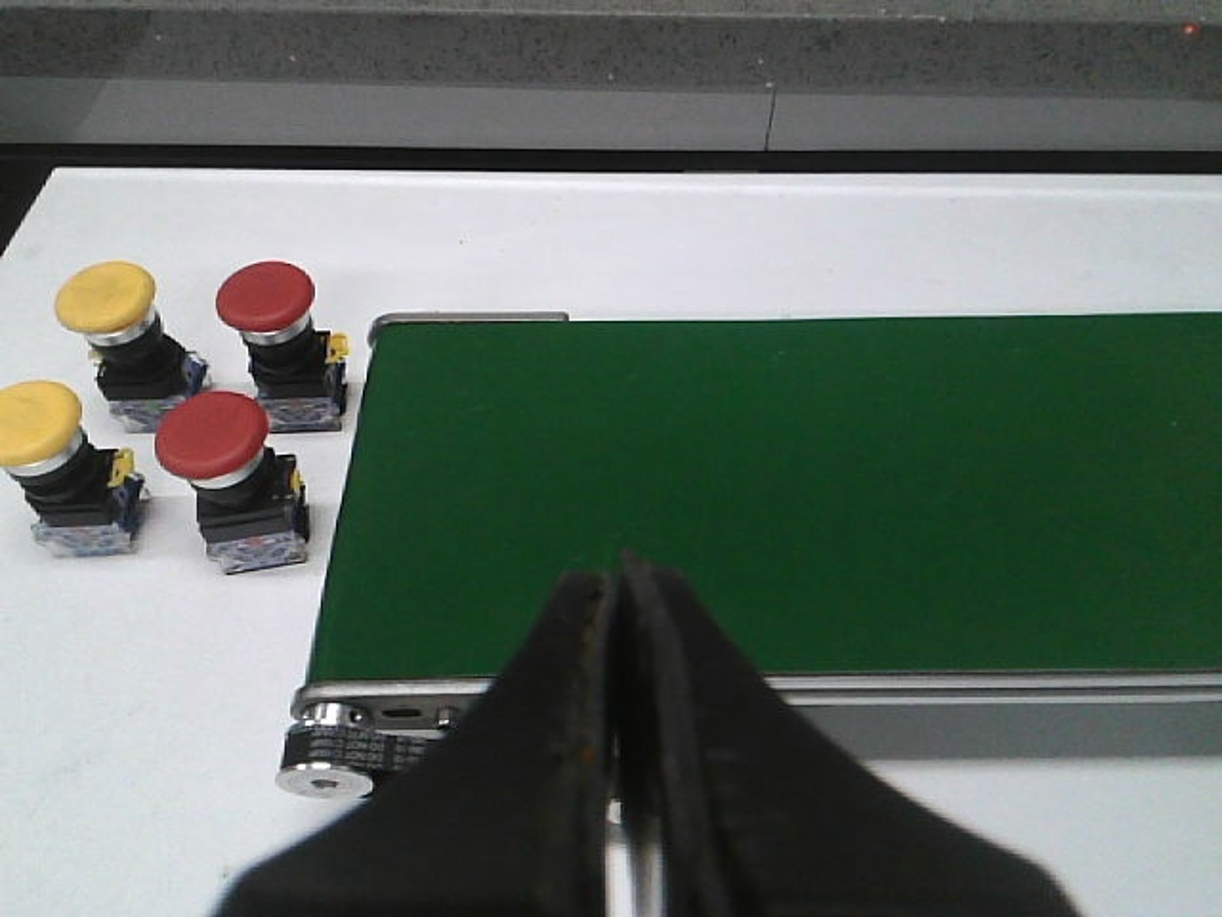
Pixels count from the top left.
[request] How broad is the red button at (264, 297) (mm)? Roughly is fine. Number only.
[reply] 37
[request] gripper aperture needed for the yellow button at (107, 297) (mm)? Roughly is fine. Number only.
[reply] 37
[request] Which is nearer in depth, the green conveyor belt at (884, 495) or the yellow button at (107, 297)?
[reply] green conveyor belt
